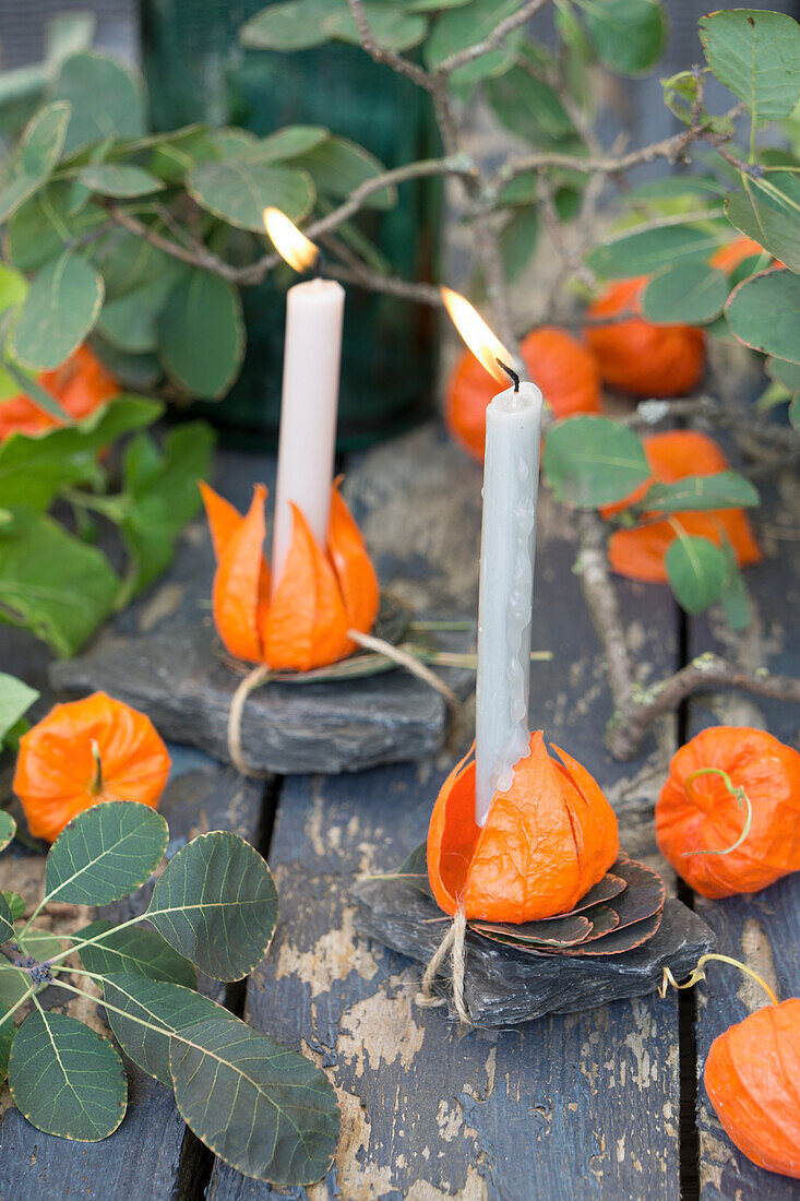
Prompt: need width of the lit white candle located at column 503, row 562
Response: 0.011 m.

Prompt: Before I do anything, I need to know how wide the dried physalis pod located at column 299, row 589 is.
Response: 0.048 m.

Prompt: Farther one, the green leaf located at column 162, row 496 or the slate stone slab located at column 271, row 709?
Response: The green leaf.

